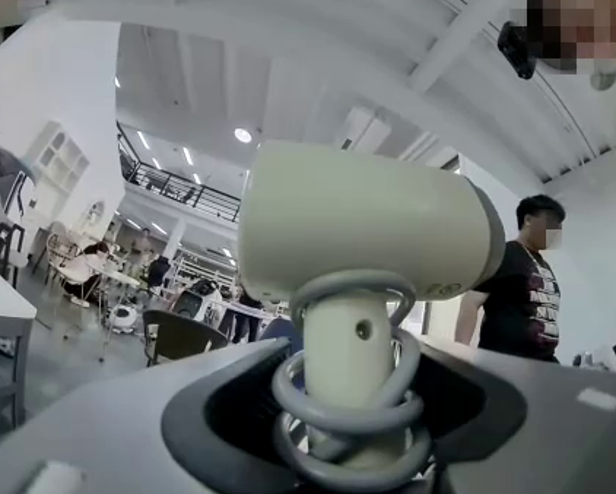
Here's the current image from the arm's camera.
Input: I'd like the distance from the camera to the hair dryer at (365, 241). No need to be exact.
Output: 8 cm
Input: Tell me the distance from the camera to the spot at (228, 237). No need to be exact.
Output: 662 cm
Input: How far into the scene is the spot at (256, 114), counting from the camera? No need to be exact.
Output: 630 cm
Input: Which is nearer to the camera, would you say: the spot at (187, 141) or the spot at (483, 133)?
Output: the spot at (483, 133)
Input: What is the distance between the camera and the spot at (317, 219)? No need to be exact.
Output: 8 cm
Input: What's the z-distance of the spot at (435, 70) from the camera? No need to be exact.
Output: 102 cm
Input: the depth at the spot at (405, 130)? No need to be exact.
Output: 477 cm
Input: How far apart, point to point, are the spot at (187, 141) and the hair dryer at (365, 241)? No need to be exact.
Output: 793 cm
